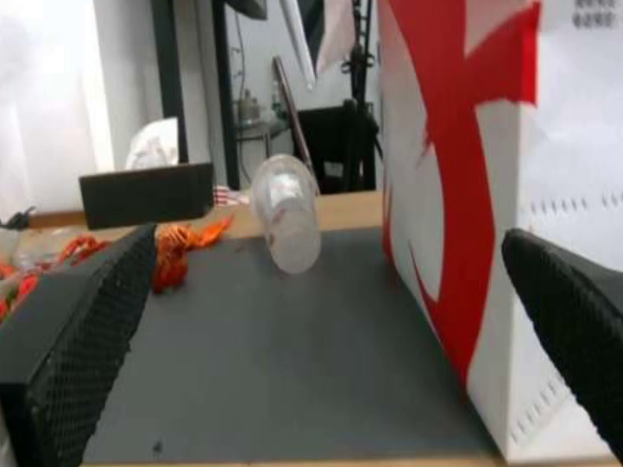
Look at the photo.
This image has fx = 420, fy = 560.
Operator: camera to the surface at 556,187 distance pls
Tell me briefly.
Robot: Estimated at 17.6 cm.
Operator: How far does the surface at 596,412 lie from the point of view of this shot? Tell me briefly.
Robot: About 9.2 cm.
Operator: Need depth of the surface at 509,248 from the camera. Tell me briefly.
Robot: About 12.3 cm.
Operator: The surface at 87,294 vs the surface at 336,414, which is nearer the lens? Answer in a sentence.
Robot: The surface at 87,294 is in front.
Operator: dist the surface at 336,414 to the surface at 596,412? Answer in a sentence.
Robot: It's about 17.3 cm.
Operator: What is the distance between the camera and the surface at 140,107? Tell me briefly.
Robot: About 97.2 cm from the camera.
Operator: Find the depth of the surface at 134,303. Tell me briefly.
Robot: 10.3 cm from the camera.
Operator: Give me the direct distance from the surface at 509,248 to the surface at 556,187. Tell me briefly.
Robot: Somewhere around 7.0 cm.
